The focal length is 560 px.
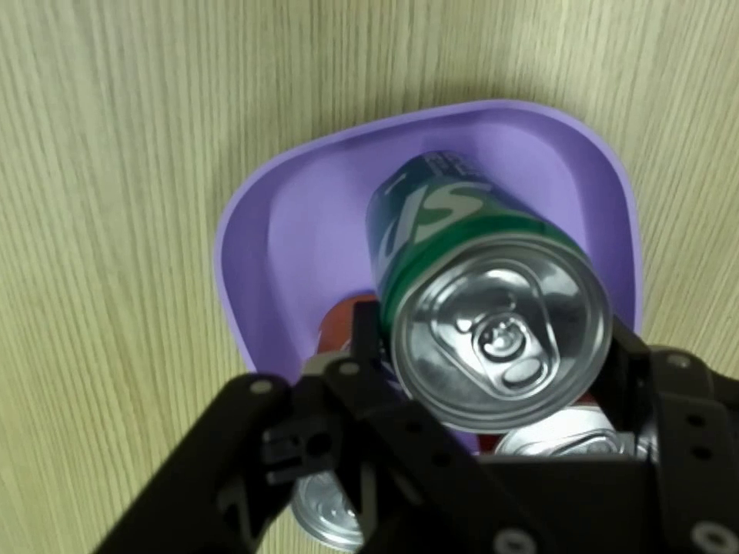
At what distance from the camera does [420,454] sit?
0.09 metres

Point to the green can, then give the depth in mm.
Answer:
(486, 285), 138 mm

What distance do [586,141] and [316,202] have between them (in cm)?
11.9

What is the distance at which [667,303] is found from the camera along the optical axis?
0.939ft

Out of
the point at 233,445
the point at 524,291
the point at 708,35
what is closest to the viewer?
the point at 233,445

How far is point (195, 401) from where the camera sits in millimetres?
325

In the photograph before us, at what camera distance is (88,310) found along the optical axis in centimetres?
29.6

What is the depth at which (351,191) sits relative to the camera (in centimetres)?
25.8

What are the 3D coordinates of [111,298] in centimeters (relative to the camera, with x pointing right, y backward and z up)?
(-13.3, -29.2, -1.1)

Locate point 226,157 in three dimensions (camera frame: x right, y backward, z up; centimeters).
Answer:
(-6.4, -25.3, 5.4)

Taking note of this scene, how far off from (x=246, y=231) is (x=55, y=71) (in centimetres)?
10.3

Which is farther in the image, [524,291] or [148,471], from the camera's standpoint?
[148,471]

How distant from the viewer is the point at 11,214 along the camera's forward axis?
0.27 m

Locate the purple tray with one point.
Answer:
(308,215)

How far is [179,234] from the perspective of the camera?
0.27 m

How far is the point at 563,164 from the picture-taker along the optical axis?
0.812 ft

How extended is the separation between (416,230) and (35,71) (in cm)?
18.8

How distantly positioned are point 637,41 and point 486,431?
17.4 centimetres

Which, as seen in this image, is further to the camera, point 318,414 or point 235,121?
point 235,121
